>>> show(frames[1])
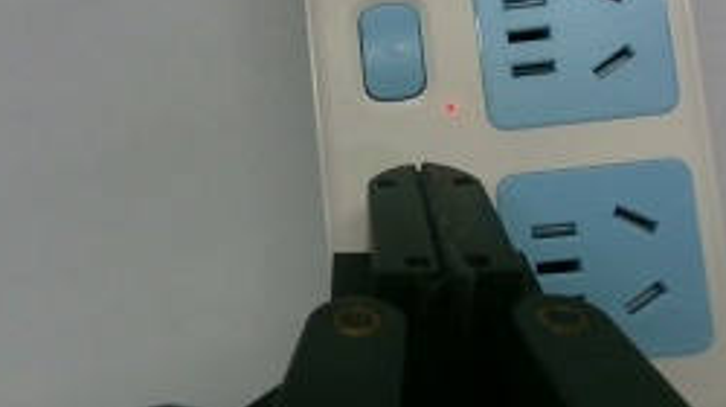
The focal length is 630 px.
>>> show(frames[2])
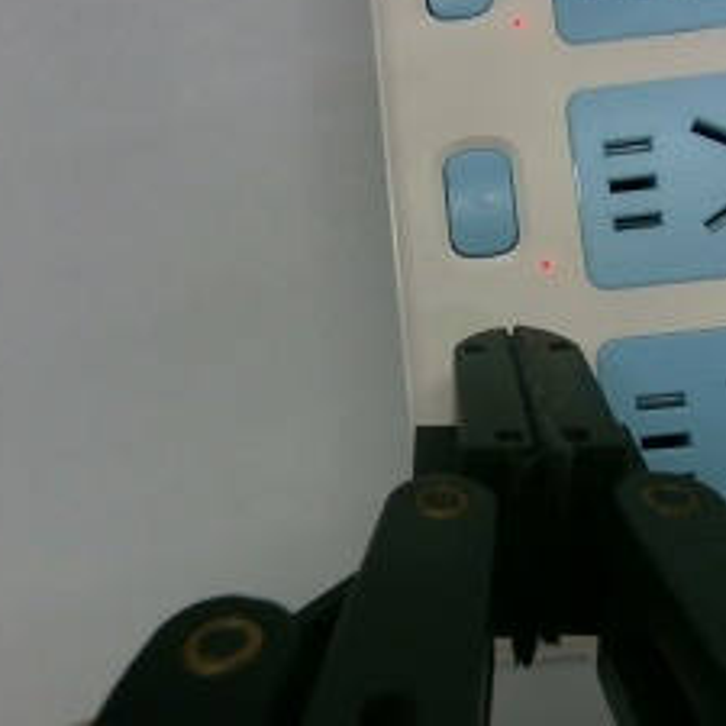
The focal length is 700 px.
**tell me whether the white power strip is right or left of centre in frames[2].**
Right

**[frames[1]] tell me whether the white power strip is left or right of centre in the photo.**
Right

